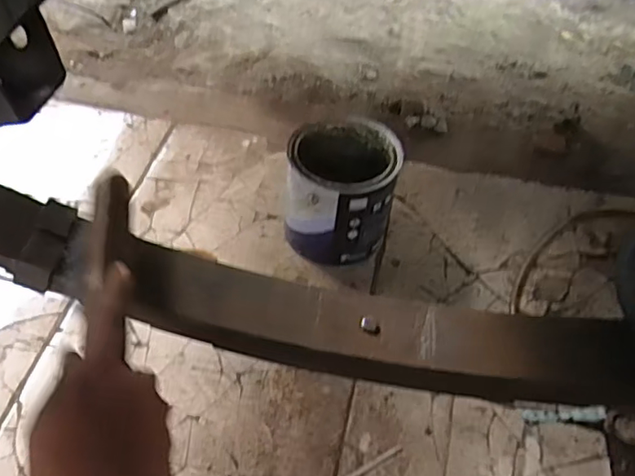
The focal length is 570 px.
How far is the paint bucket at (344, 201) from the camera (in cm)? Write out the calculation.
Edge pixels: (347, 119), (347, 265)
Physical size ≈ 20.8 cm
Apparent size = 265 - 119 = 146 px
Distance from the camera = focal length · physical size / apparent size = 570 · 20.8 / 146 = 81.2 cm
